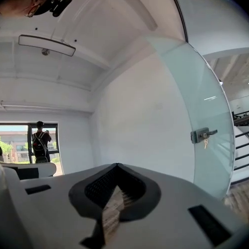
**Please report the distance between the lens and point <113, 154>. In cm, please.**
about 172.2 centimetres

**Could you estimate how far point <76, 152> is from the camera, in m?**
about 1.959 metres

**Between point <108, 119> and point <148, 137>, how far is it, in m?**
about 1.062 metres

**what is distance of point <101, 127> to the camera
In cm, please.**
about 199.9 centimetres

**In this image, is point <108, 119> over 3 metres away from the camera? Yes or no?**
no

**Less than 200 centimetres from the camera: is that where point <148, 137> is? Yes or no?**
yes

